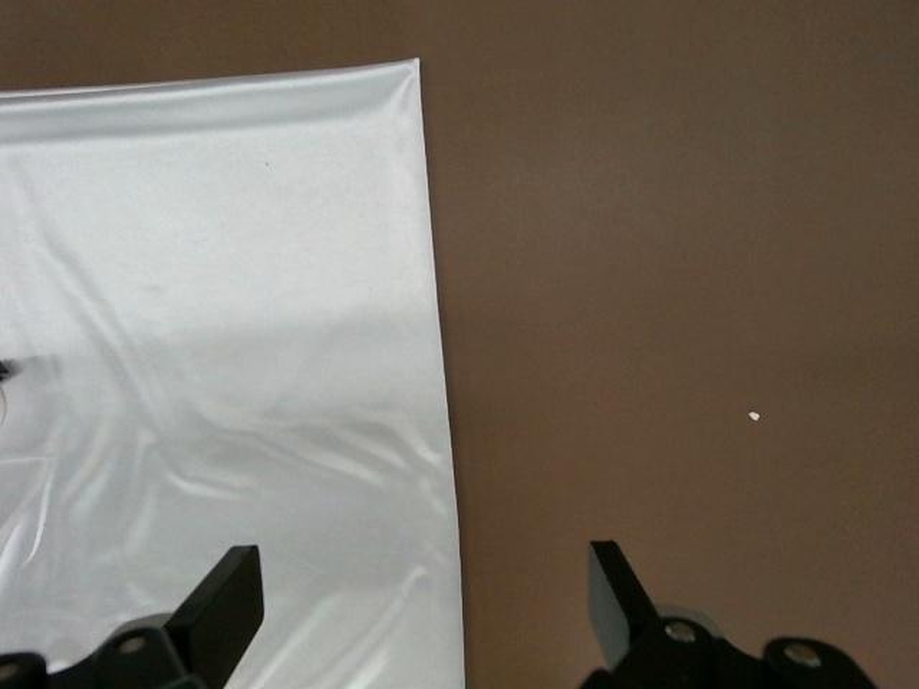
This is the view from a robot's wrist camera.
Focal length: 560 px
Prompt: The white cloth at (221, 333) relative to the end effector axis, up/down, as seen from the wrist camera?
1) up: 0.028 metres 2) down: 0.028 metres
Response: 1

Prompt: Sideways adjustment for the white cloth at (221, 333)?
1) left: 0.222 metres 2) right: 0.222 metres
Response: 1

